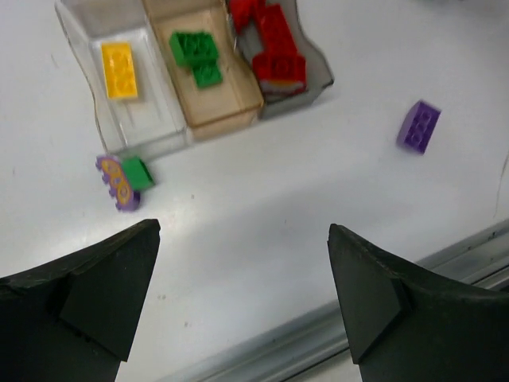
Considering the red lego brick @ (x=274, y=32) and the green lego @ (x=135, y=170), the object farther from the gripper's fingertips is the red lego brick.
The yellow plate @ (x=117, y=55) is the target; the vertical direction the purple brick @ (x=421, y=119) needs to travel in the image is up.
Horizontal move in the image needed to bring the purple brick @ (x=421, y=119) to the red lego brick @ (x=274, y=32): left.
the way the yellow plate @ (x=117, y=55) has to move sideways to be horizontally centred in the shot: right.
